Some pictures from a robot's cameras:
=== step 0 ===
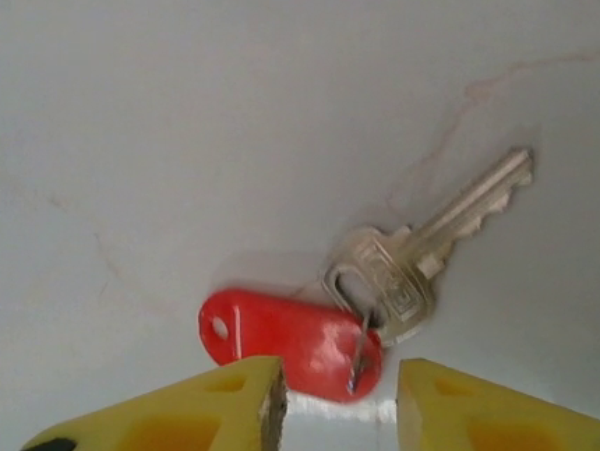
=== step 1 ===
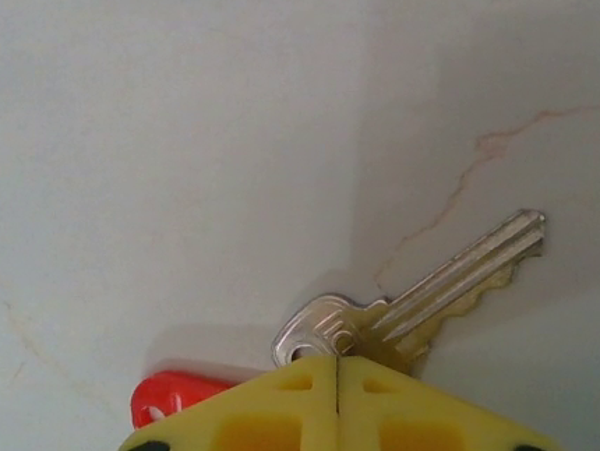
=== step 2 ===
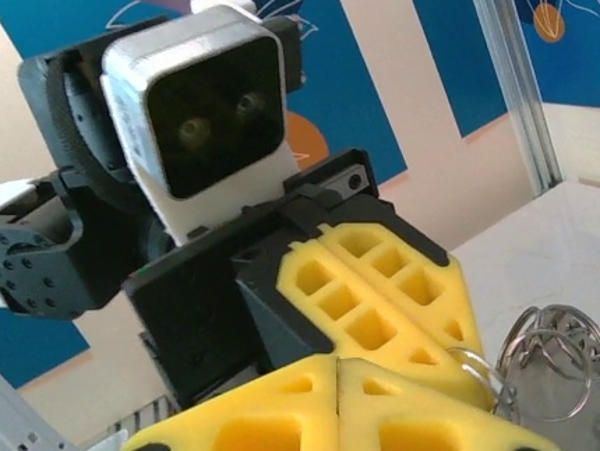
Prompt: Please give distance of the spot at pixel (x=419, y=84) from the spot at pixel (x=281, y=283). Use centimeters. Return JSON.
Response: {"value_cm": 74.8}

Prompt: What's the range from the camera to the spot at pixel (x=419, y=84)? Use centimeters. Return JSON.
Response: {"value_cm": 83.4}

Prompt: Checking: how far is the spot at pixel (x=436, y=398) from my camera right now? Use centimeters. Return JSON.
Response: {"value_cm": 7.6}

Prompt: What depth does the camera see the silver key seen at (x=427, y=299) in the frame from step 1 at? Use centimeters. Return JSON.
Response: {"value_cm": 9.1}

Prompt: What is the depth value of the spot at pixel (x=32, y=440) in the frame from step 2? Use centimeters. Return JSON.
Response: {"value_cm": 46.8}

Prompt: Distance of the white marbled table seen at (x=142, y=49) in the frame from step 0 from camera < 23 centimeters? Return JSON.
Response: {"value": true}

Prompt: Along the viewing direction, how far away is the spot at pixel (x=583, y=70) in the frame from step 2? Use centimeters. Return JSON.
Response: {"value_cm": 74.8}

